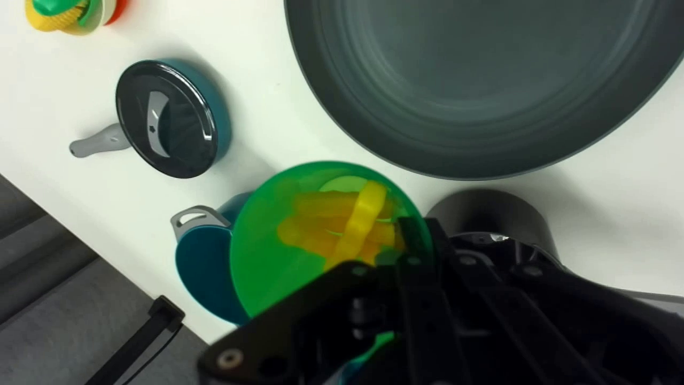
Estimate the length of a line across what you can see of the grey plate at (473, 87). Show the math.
Physical size ~ 22.0 cm
Opposite edges: (312, 89), (656, 89)
Apparent size = 656 - 312 = 344 px
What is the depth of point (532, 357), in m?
0.078
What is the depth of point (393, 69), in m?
0.305
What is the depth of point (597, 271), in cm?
33.4
